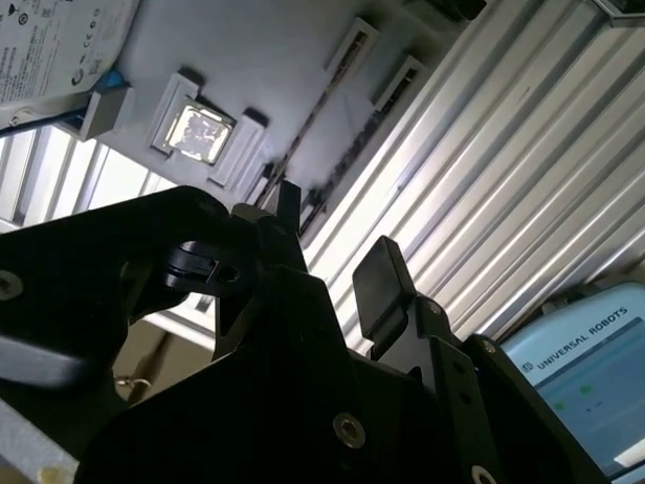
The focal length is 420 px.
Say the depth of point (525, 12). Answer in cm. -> Looks like 25.0 cm.
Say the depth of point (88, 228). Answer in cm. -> Looks like 8.3 cm.
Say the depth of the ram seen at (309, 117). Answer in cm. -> Looks like 27.4 cm.
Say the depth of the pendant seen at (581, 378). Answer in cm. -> Looks like 35.1 cm.
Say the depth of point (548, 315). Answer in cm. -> Looks like 32.8 cm.
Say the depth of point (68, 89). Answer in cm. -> Looks like 22.1 cm.
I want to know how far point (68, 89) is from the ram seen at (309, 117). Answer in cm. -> Just about 13.9 cm.
